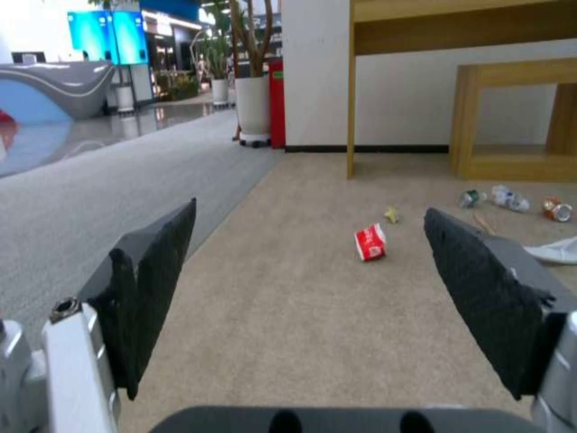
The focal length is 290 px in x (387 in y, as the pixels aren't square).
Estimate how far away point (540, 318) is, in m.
0.08
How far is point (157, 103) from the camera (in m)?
7.25
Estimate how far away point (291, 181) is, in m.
1.82
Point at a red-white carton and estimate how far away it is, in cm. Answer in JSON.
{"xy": [371, 242], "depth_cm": 104.2}
